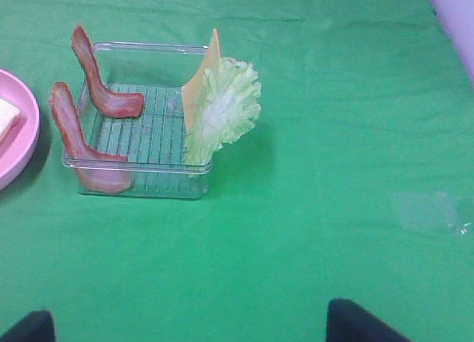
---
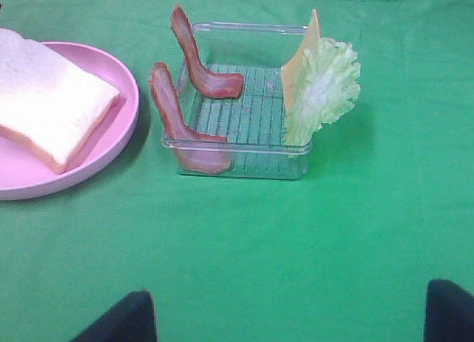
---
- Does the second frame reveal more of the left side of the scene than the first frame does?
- Yes.
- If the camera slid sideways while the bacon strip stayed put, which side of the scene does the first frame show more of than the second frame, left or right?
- Right.
